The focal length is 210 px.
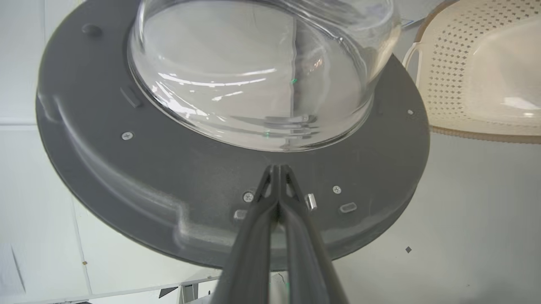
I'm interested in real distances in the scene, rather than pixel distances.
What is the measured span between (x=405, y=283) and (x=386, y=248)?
0.084 metres

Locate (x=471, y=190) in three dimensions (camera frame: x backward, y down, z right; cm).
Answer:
(-38.5, 7.7, 38.5)

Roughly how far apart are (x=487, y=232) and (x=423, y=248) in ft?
0.424

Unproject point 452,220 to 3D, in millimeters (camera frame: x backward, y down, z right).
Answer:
(-405, 141, 365)

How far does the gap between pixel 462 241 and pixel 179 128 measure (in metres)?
0.526

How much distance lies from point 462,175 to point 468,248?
13.8cm

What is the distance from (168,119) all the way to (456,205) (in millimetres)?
526

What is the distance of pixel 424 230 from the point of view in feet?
1.487

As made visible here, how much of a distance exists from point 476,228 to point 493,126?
0.187 metres

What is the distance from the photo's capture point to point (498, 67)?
34.8cm

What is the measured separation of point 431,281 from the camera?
1.384ft

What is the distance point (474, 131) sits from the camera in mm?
363

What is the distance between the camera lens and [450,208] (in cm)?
41.2

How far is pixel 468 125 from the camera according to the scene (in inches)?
14.97

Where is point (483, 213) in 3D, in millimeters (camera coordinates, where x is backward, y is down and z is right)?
(-362, 116, 388)

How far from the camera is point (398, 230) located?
0.512 metres

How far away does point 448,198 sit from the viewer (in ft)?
1.374

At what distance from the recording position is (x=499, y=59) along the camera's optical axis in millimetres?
349
